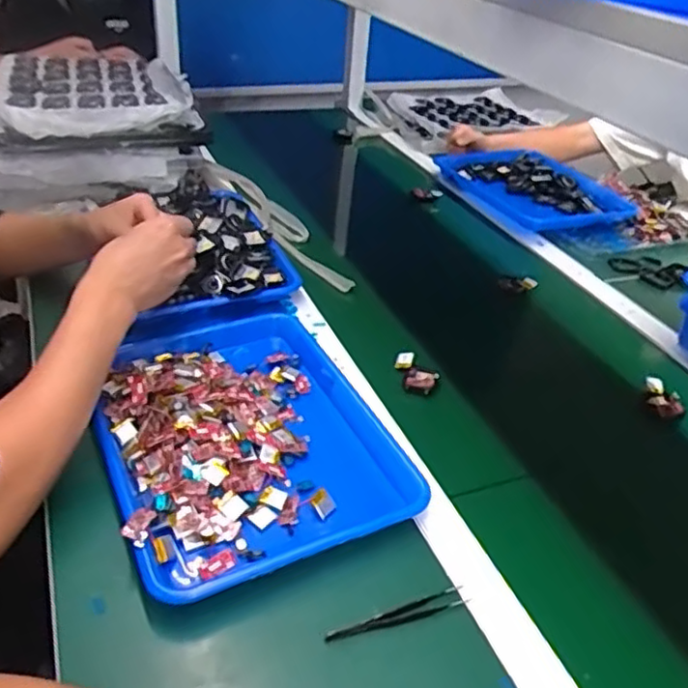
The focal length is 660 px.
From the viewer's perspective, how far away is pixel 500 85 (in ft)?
4.887

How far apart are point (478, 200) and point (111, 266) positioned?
0.701m

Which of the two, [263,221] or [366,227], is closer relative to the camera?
[263,221]

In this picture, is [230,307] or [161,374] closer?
[161,374]

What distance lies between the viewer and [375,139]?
1356mm

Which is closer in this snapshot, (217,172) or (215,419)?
(215,419)

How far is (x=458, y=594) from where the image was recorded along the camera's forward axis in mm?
513

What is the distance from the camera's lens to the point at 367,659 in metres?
0.489

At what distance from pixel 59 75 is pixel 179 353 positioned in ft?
1.909

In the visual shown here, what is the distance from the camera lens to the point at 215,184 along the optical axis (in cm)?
114.4

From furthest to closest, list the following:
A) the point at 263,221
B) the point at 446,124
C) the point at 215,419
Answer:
the point at 446,124 → the point at 263,221 → the point at 215,419

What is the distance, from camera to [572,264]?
1.010 metres

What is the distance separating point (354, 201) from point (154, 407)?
1027mm

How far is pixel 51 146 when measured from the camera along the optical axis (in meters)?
0.961

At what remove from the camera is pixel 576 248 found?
1040 mm

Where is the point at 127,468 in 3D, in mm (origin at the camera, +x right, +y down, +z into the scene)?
(-194, 111, 591)

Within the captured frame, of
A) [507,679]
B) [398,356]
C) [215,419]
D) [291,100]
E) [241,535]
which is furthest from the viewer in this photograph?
[291,100]

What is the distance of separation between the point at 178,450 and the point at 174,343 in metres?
0.174

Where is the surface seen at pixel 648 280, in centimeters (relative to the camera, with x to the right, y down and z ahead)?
(44.9, -9.3, 97.3)

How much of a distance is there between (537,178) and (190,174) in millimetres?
599

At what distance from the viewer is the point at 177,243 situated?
24.39 inches

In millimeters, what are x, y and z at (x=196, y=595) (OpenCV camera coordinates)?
(-107, 184, 482)

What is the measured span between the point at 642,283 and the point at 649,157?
45.3cm
